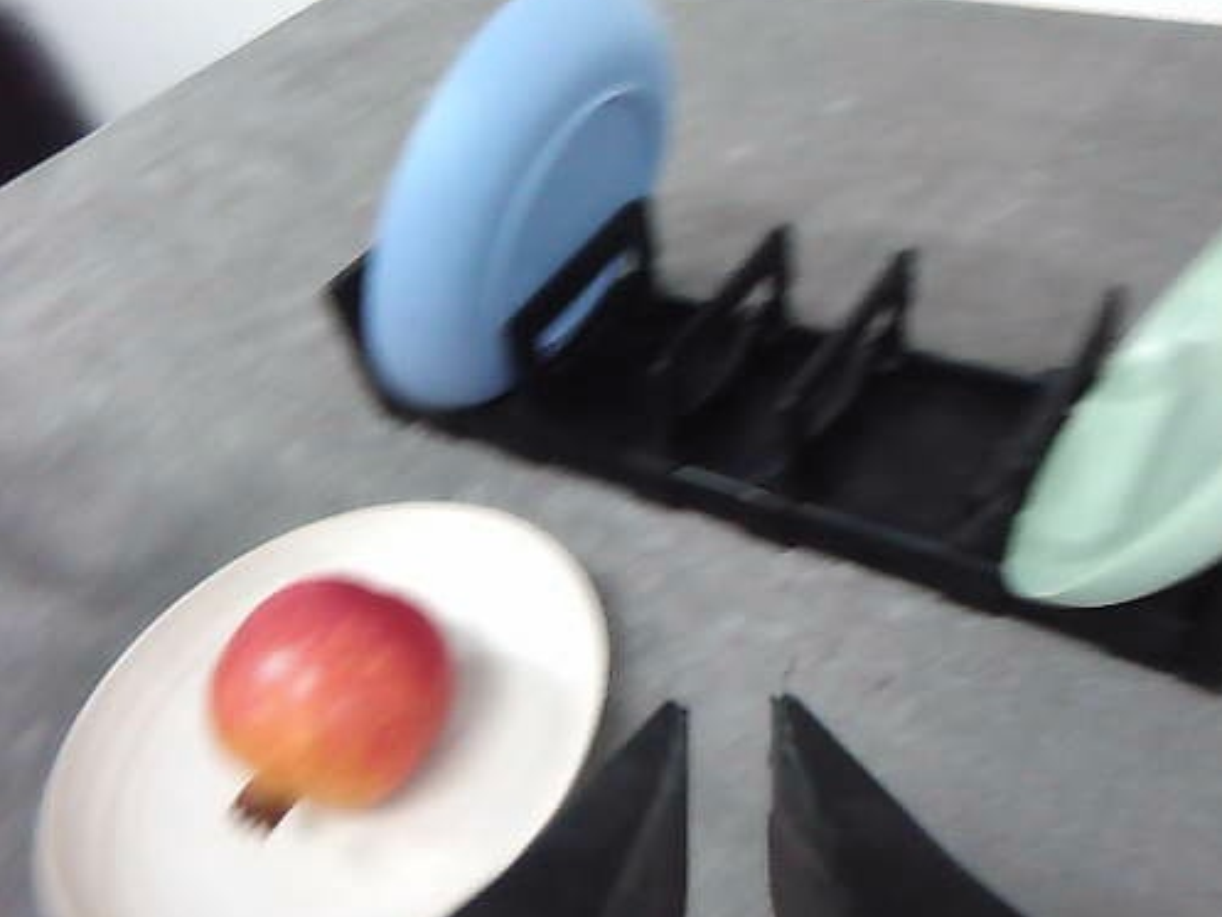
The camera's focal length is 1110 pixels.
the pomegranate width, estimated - 8.0cm
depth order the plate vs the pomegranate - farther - the plate
